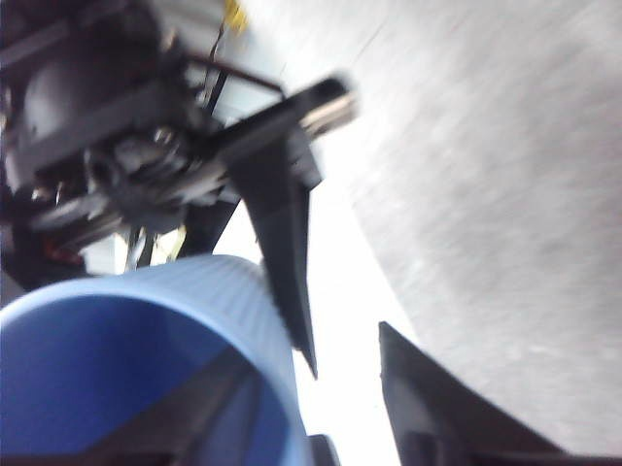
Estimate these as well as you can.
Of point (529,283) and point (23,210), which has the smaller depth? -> point (23,210)
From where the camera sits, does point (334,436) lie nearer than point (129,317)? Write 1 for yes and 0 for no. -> 0
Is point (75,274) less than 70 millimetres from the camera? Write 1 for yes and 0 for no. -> 0
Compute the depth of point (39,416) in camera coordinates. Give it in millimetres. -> ~113 millimetres
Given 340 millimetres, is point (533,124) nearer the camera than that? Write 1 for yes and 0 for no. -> 1
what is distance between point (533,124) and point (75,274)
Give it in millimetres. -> ~233 millimetres
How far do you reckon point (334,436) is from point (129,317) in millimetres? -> ~250 millimetres
